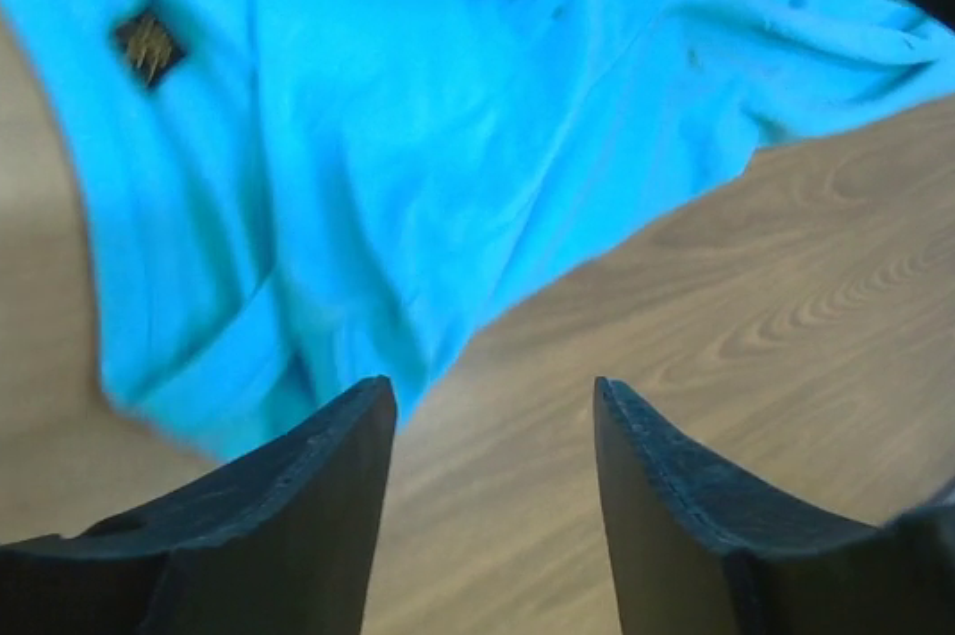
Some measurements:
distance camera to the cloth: 23.5 centimeters
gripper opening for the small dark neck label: 1.4 centimeters
